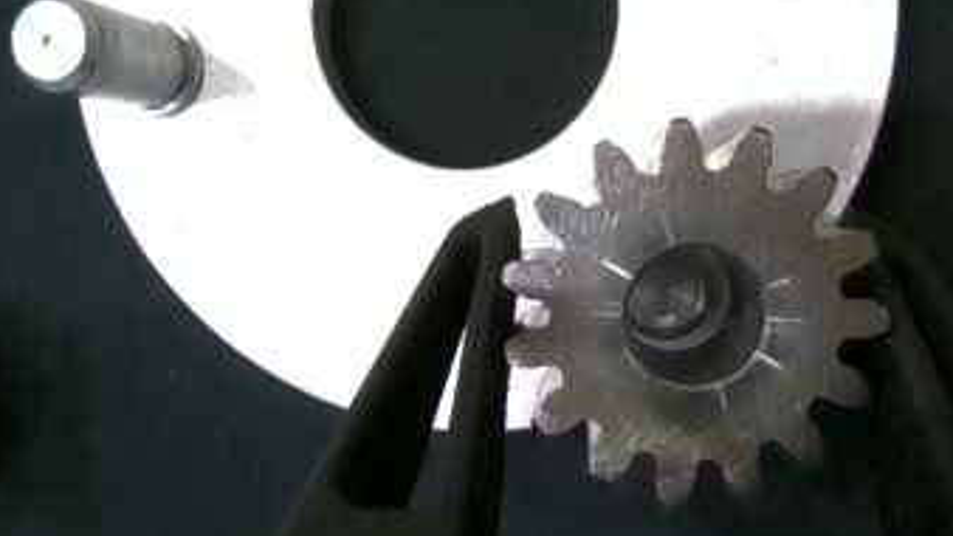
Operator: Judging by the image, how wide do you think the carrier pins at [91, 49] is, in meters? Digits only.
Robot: 0.013
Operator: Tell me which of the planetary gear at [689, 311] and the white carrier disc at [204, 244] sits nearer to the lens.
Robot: planetary gear
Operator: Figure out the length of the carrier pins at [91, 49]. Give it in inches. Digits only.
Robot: 1.1
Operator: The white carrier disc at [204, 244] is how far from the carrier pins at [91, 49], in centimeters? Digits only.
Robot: 3.8
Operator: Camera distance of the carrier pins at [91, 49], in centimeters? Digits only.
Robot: 12.8
